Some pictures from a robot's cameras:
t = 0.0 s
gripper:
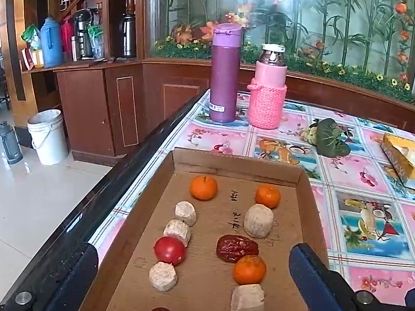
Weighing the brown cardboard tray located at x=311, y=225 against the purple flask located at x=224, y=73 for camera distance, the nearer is the brown cardboard tray.
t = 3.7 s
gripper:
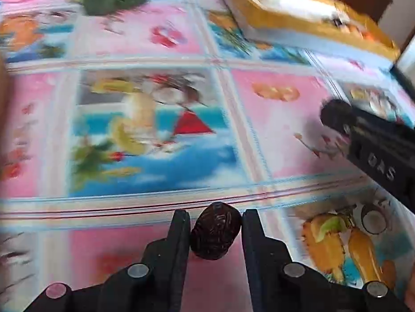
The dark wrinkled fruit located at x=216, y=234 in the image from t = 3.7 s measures 2 cm across.
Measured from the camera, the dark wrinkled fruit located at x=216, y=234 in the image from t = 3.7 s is 12 cm away.
